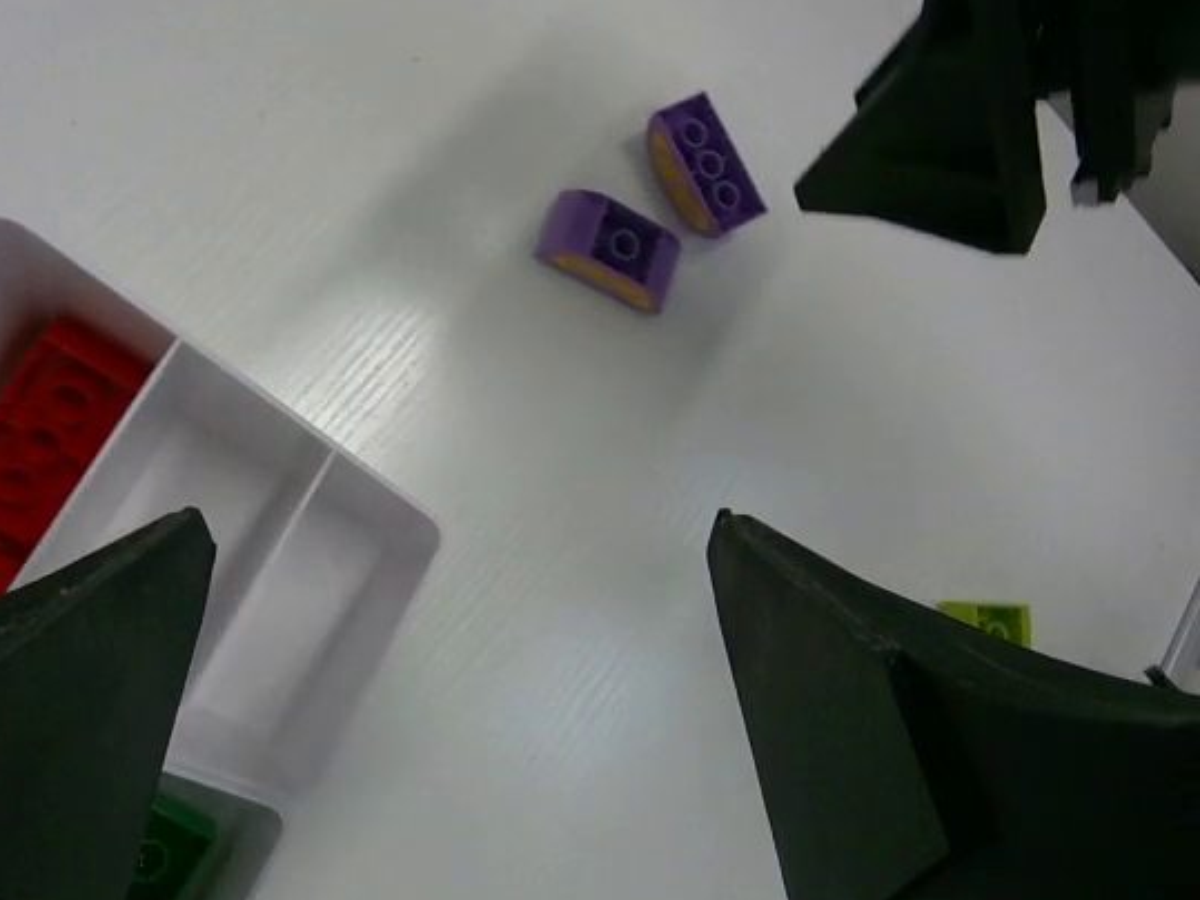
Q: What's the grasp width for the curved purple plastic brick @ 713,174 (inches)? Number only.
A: 1.4
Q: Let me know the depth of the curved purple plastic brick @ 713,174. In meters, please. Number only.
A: 0.397
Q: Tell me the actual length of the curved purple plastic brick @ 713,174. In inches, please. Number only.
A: 2.5
